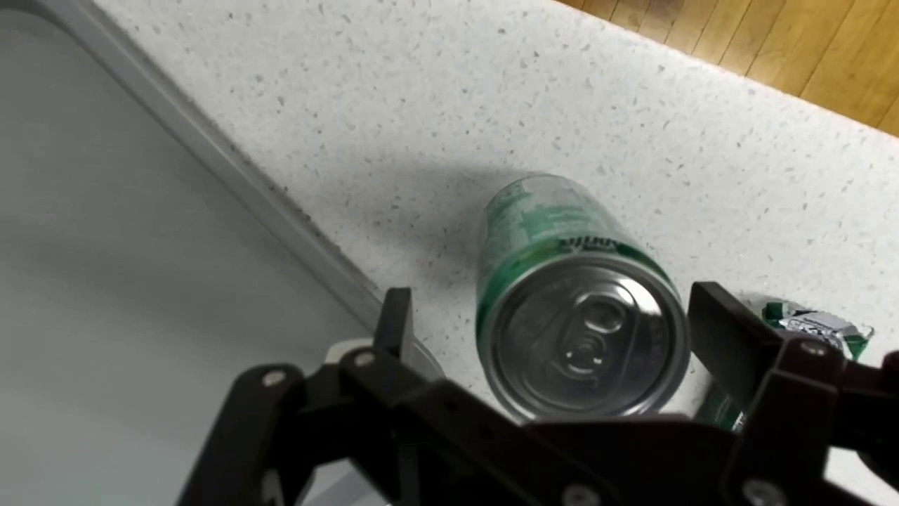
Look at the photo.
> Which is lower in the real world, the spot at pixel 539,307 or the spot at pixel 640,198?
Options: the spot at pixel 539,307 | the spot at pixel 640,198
the spot at pixel 640,198
